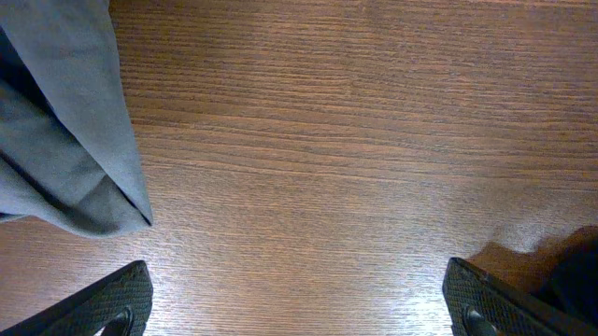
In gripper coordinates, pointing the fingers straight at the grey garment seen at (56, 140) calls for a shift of 10.2 cm left and 2.7 cm up.
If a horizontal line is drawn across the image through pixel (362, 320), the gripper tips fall above it.
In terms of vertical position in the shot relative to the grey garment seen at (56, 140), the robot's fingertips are further down.
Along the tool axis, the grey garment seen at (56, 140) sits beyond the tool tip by 4.8 cm.
